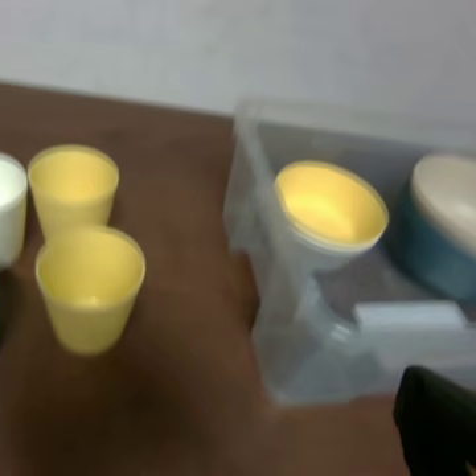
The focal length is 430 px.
### With respect to the gripper, is the yellow cup @ [90, 259] located on the left or on the right?
A. right B. left
B

### So is the blue bowl @ [468, 279] left of the fingers, or right of them?
A. right B. left
A

### What is the projected distance from the fingertips to the blue bowl @ [468, 279] along the approach direction?
A. 17 in B. 11 in
B

### If the end effector travels 6 in straight along where it's pointed, does it stop short of the yellow cup @ [90, 259]?
A. Yes B. No
A

